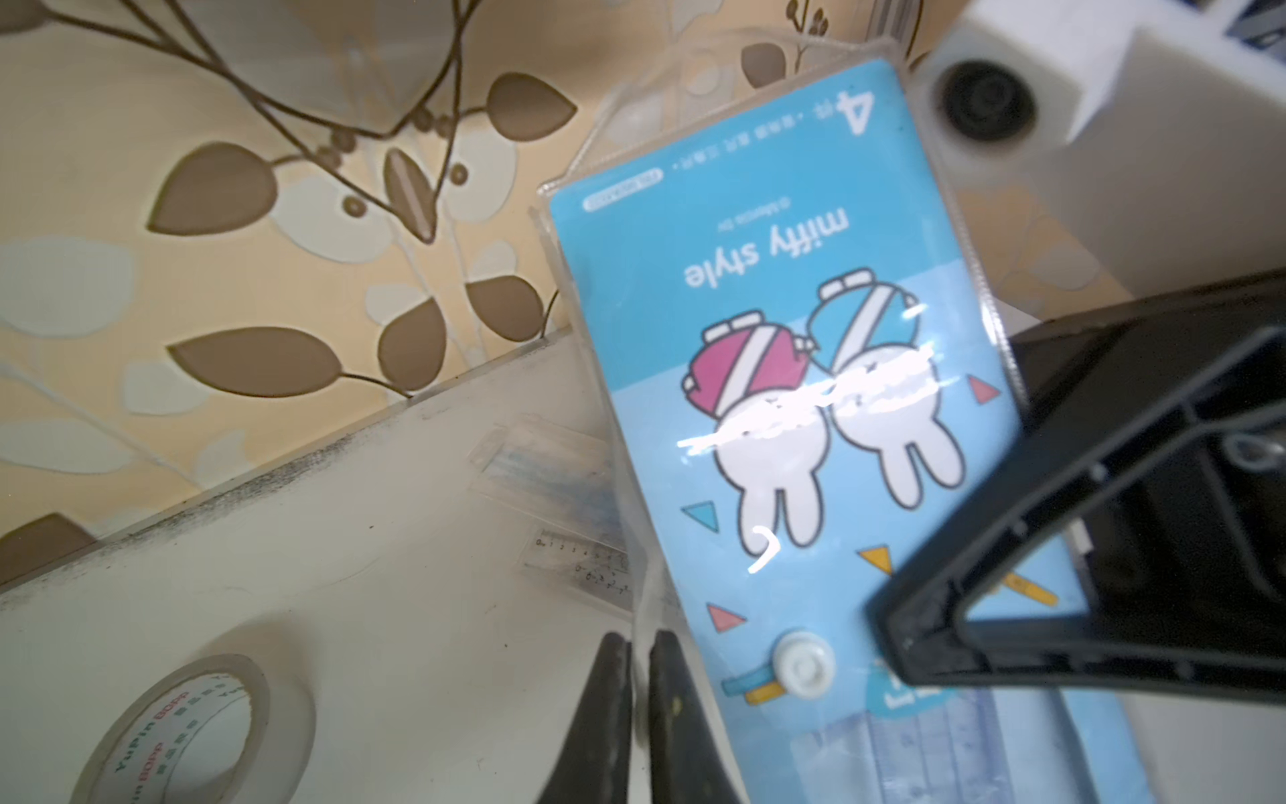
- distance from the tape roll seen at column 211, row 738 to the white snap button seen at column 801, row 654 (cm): 40.0
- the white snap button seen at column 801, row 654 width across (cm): 1.3
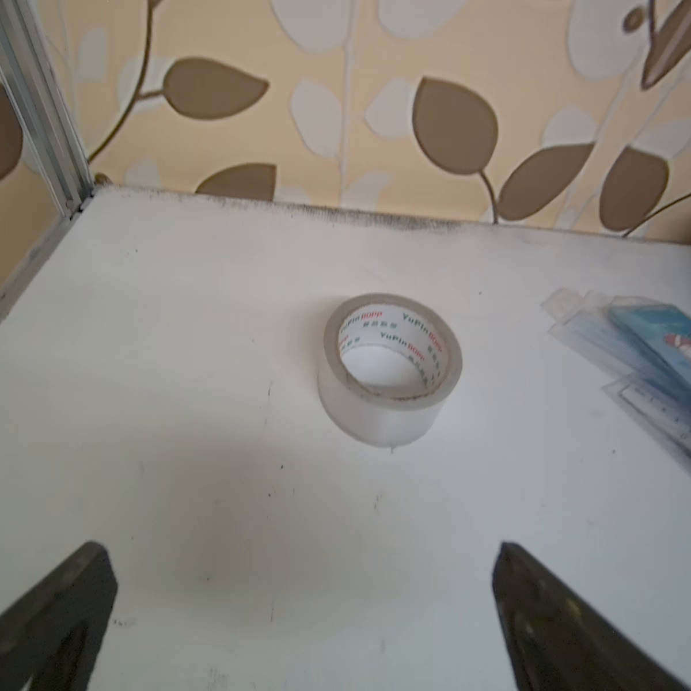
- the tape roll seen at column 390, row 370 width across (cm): 9.0
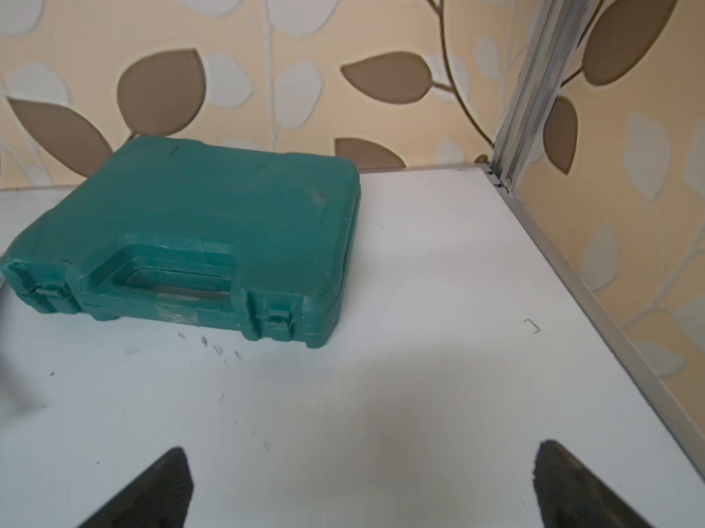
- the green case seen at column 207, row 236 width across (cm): 24.1
